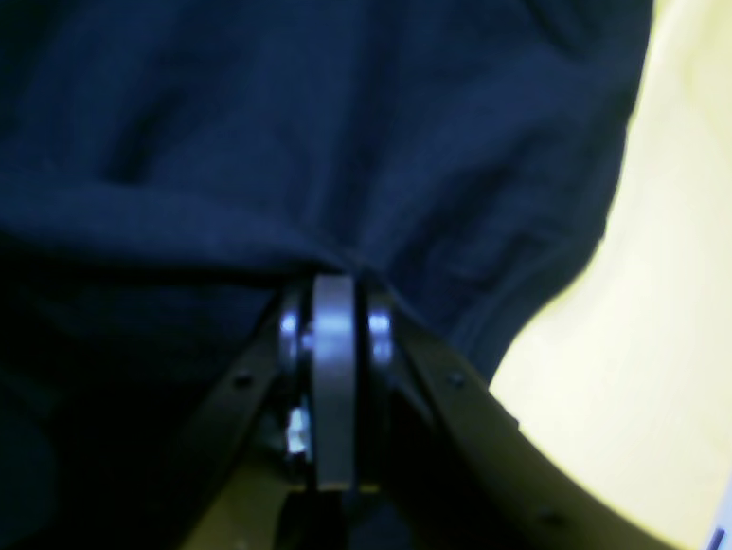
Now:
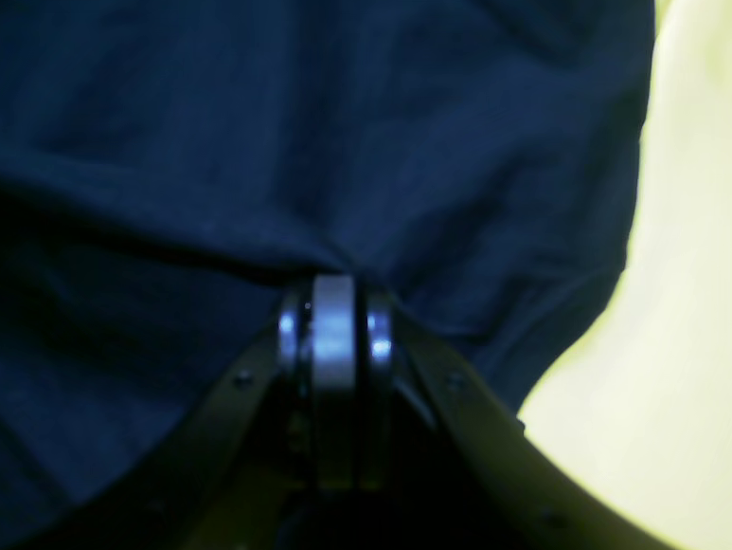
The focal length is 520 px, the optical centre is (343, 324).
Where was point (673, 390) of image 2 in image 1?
[623, 346]
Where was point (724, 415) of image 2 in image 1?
[657, 371]
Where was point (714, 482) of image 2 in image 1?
[644, 423]
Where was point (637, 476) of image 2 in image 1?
[589, 412]
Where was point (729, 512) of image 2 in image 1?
[652, 449]
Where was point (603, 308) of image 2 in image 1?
[579, 272]
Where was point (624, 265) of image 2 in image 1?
[598, 239]
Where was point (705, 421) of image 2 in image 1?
[642, 374]
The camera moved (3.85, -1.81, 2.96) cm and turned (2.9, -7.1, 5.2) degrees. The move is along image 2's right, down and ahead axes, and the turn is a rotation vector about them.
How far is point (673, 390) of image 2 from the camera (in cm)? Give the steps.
In image 1: (623, 346)
Lens distortion: small
Corrected for the turn = (623, 346) rotated by (-2.9, 7.1, -5.2) degrees = (715, 345)
Parallax in y = 345 − 390 = -45 px
Pixels from centre = 345 − 324 = 21 px
Depth = (focal length × move down − pixels from centre × move ahead) / parallax = (520 × (-1.81) − 21 × 2.96) / (-45) = (-941.2 − 62.16) / (-45) = -1003.36 / (-45) = 22.3 cm
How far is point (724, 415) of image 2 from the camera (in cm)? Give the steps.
In image 1: (657, 371)
Lens distortion: small
Corrected for the turn = (657, 371) rotated by (-2.9, 7.1, -5.2) degrees = (759, 369)
Parallax in y = 369 − 415 = -46 px
Pixels from centre = 369 − 324 = 45 px
Depth = (focal length × move down − pixels from centre × move ahead) / parallax = (520 × (-1.81) − 45 × 2.96) / (-46) = (-941.2 − 133.2) / (-46) = -1074.4 / (-46) = 23.4 cm
